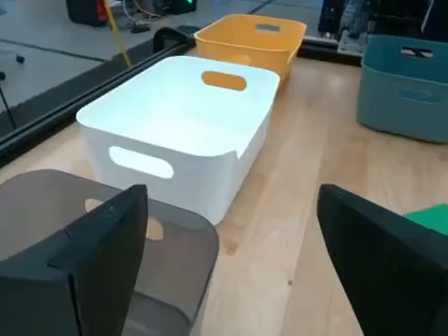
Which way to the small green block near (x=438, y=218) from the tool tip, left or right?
That's right.
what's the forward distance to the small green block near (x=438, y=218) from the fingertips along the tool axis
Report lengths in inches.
5.8 in more.
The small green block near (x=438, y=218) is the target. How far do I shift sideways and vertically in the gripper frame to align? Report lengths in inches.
The gripper should go 7.2 in to the right and 3.7 in down.
